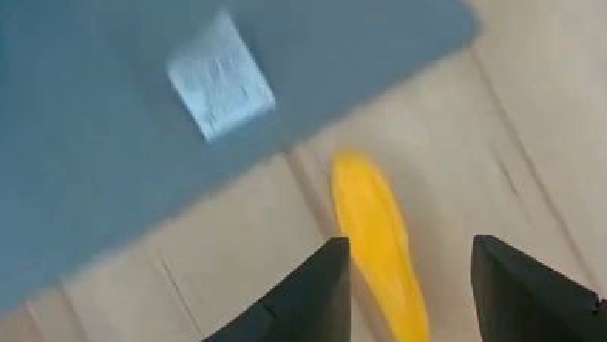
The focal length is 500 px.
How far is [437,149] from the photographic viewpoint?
0.525ft

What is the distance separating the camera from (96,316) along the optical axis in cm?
15.8

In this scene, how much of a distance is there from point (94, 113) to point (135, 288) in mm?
55

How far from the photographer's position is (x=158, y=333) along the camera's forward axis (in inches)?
6.18

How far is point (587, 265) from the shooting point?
15.4 centimetres

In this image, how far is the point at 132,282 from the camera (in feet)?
0.522

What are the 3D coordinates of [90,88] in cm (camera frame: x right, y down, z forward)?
(-6.6, -2.6, 16.6)

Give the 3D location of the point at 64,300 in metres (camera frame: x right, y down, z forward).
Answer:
(-0.071, 0.039, 0.159)

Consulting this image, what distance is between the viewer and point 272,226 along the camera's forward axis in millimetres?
159

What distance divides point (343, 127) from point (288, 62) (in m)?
0.028

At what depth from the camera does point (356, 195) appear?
5.85 inches

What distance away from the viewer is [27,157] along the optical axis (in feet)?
0.538

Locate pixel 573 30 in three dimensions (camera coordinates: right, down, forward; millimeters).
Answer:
(93, -49, 163)

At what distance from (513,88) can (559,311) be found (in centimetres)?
11.2

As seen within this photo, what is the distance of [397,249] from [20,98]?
0.125 metres

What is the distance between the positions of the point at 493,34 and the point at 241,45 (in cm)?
8.4

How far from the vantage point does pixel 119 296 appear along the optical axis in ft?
0.521

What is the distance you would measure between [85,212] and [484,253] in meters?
0.121
